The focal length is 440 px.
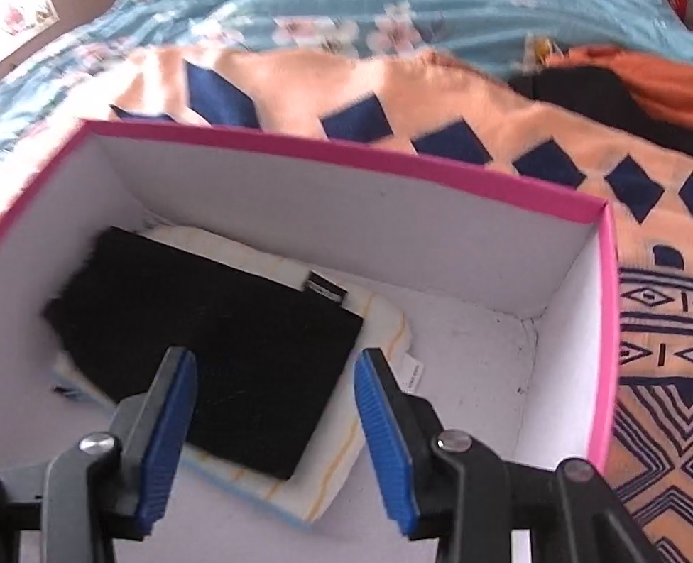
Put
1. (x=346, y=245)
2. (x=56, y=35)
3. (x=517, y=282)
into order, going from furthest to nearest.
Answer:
(x=56, y=35) > (x=346, y=245) > (x=517, y=282)

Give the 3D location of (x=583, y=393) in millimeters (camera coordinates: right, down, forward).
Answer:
(88, 42, 140)

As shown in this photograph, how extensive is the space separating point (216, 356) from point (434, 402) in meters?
0.12

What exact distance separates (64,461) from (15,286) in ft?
0.66

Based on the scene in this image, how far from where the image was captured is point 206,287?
24.1cm

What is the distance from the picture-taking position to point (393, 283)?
26.0cm

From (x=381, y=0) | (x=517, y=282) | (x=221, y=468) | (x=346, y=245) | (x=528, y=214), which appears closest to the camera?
(x=528, y=214)

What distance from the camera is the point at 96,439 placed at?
0.07 metres

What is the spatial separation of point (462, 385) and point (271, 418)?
0.339ft

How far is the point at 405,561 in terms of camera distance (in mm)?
182

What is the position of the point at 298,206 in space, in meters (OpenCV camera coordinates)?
(-0.025, -0.040, 0.229)

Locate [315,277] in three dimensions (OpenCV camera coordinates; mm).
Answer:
(-17, -2, 243)

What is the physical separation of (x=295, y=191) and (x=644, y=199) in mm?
286

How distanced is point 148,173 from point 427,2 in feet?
2.14

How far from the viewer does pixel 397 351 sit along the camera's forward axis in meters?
0.23

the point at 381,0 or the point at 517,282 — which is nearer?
the point at 517,282

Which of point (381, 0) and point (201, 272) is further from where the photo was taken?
point (381, 0)

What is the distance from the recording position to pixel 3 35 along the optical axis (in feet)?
4.92

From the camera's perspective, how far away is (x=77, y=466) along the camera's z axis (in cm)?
6.4

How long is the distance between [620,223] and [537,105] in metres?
0.14

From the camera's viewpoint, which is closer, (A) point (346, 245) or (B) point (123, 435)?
(B) point (123, 435)

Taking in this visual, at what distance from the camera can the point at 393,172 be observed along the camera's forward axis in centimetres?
18.7

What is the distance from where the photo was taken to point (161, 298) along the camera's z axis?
0.24 metres
